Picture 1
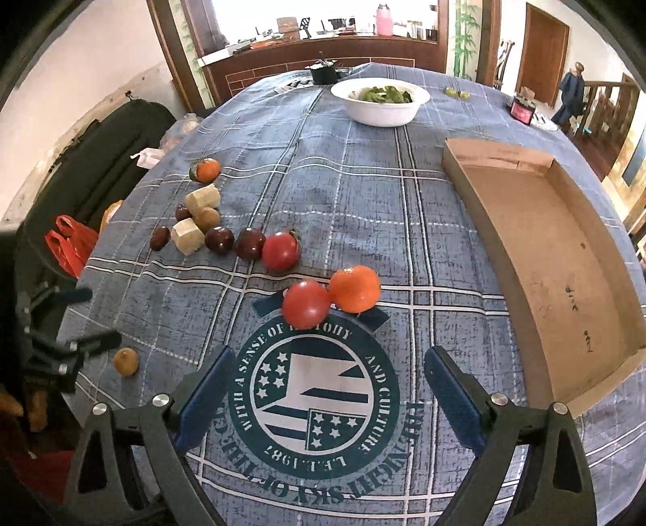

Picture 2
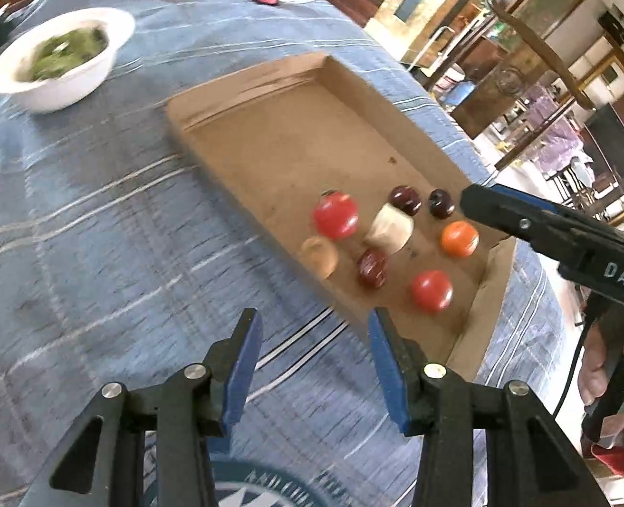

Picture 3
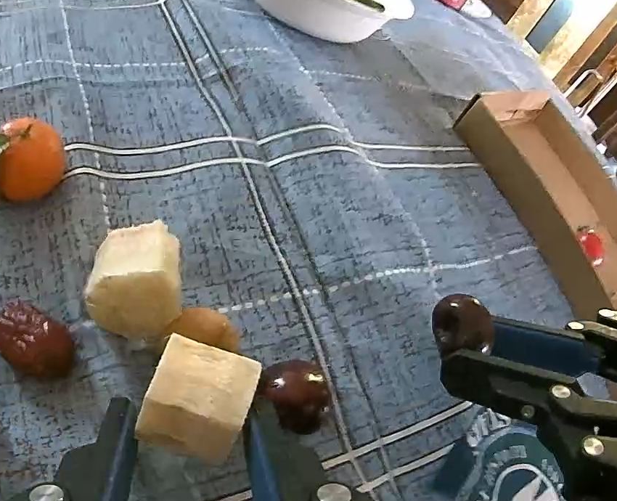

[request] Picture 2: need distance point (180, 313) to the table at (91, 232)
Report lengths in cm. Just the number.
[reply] 8
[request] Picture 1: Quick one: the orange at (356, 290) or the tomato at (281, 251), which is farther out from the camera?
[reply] tomato
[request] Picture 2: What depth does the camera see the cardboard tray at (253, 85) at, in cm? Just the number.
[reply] 23
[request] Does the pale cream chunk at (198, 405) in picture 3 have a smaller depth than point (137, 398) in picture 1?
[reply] yes
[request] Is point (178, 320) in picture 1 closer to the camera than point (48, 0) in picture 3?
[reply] yes
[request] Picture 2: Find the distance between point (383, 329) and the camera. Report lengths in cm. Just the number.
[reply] 10
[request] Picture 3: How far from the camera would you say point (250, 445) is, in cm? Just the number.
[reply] 10
